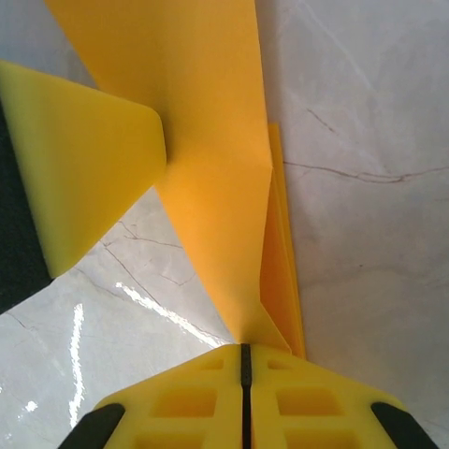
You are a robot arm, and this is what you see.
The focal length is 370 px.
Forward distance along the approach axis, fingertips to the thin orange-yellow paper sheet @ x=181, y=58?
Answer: 19 millimeters
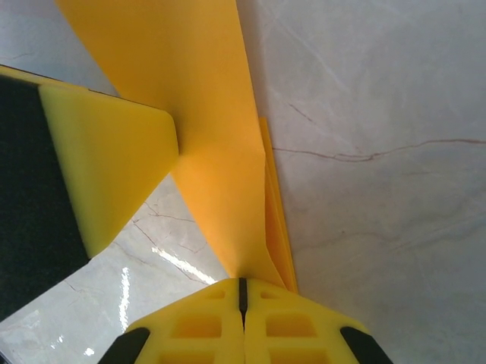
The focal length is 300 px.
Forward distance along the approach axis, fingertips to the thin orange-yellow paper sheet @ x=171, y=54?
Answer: 21 millimeters
